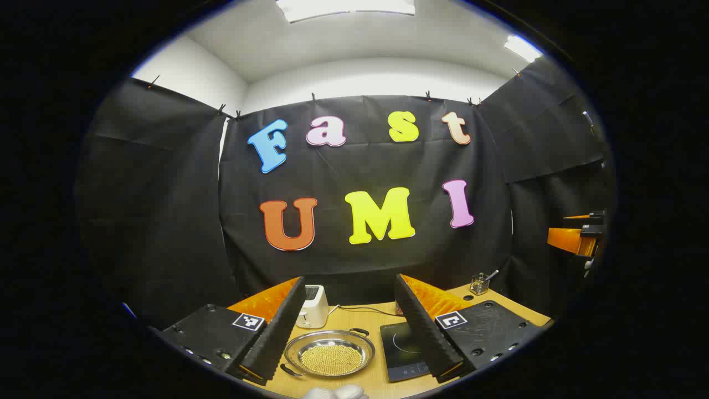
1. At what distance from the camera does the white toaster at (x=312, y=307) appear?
51.1 centimeters
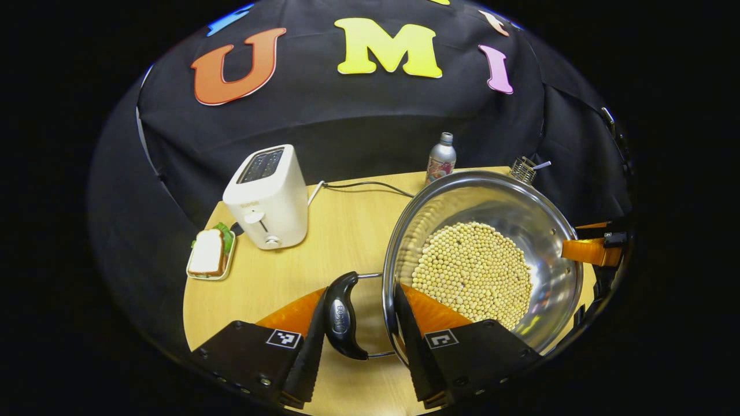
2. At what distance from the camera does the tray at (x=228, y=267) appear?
25.3 centimeters
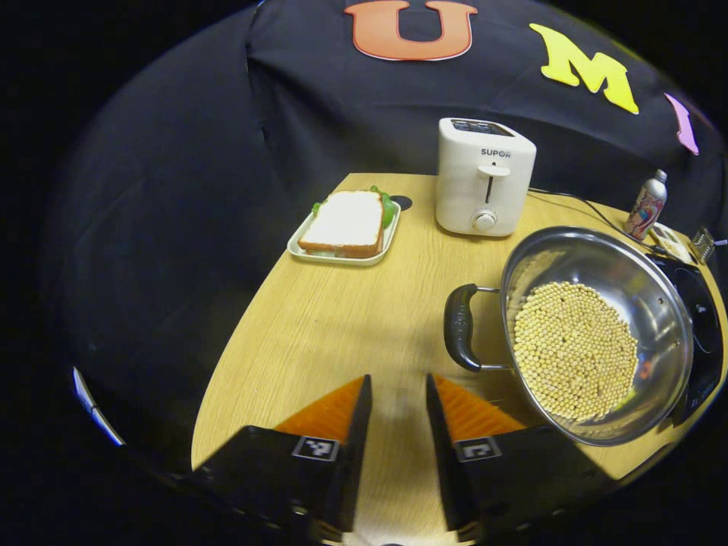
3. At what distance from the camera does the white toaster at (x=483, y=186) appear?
23.0 centimeters
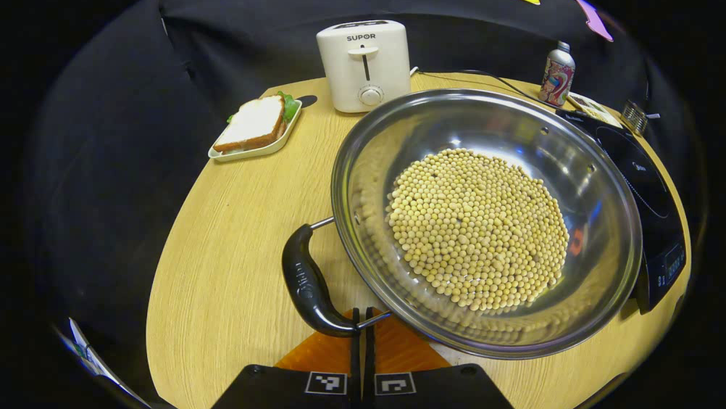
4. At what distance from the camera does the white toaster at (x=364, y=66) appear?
24.3 centimeters
